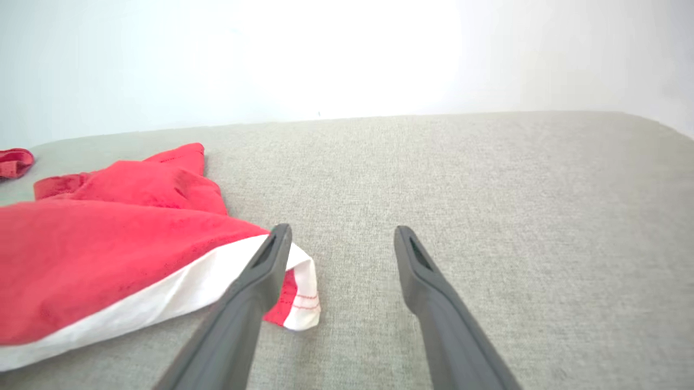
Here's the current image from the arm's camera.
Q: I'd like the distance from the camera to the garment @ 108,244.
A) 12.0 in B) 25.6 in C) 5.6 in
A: C
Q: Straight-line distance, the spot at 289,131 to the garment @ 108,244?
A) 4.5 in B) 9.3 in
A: B
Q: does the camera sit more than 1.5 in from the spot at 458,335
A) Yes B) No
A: A
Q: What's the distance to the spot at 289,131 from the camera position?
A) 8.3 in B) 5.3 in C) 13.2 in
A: C
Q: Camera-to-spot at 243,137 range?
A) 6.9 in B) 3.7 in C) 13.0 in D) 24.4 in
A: C
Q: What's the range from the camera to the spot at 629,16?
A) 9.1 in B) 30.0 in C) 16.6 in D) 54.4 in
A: C
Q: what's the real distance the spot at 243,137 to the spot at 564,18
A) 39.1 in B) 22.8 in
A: B
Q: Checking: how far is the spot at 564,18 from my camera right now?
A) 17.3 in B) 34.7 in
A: A
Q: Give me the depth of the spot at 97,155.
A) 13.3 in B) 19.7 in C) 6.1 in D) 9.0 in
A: A
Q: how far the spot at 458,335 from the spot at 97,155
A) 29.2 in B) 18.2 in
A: B
